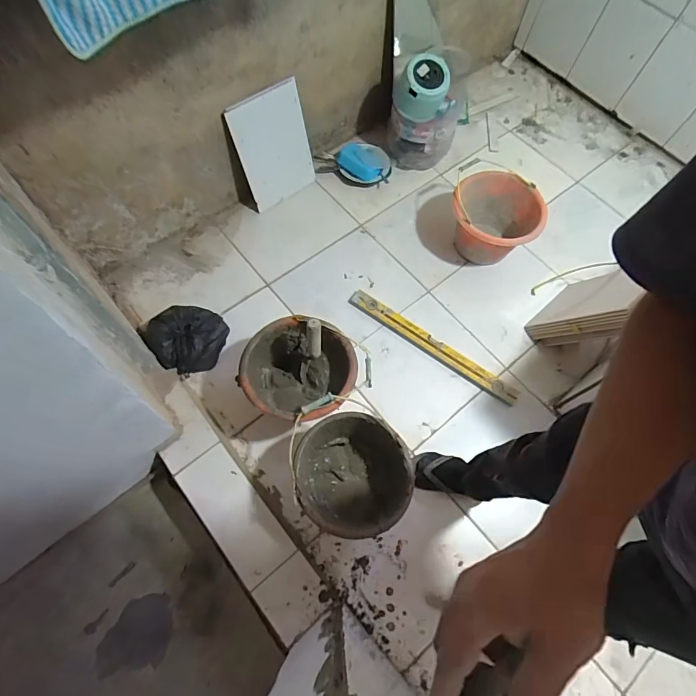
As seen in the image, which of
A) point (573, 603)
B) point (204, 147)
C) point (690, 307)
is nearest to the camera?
point (573, 603)

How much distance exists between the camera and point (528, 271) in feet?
4.814

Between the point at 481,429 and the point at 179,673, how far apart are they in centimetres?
101.2

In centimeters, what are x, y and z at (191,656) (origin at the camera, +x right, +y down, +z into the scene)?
(-40.0, 79.0, 107.5)

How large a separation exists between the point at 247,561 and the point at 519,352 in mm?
989

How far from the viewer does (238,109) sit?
4.013 feet

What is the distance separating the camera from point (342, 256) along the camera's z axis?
145.9cm

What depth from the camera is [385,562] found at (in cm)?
107.8

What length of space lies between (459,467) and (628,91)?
5.959 feet

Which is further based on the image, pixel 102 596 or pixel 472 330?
pixel 472 330

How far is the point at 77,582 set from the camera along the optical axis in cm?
109.9

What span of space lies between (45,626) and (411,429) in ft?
3.488

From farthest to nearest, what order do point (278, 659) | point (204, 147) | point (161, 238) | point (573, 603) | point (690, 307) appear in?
1. point (161, 238)
2. point (204, 147)
3. point (278, 659)
4. point (690, 307)
5. point (573, 603)

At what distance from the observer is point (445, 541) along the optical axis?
1095 mm

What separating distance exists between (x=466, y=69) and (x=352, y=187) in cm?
75.0

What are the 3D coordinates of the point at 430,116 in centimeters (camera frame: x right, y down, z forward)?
(28.4, -79.7, 144.7)

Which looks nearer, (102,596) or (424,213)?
(102,596)

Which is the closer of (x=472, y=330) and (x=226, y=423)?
(x=226, y=423)

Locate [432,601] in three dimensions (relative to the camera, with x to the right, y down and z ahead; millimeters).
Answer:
(209, 625, 1037)

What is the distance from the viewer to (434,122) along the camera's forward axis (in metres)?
1.462

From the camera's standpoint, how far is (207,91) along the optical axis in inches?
45.90

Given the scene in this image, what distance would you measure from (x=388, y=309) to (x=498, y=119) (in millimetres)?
1135

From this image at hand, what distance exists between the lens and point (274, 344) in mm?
1183
